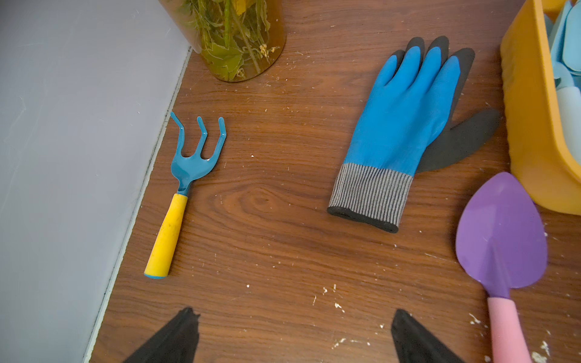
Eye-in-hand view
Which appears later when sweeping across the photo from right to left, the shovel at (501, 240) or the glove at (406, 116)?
the glove
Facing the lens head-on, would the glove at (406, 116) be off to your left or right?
left
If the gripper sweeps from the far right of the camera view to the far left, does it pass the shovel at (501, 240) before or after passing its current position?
before
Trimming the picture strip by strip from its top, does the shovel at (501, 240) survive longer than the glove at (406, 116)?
yes
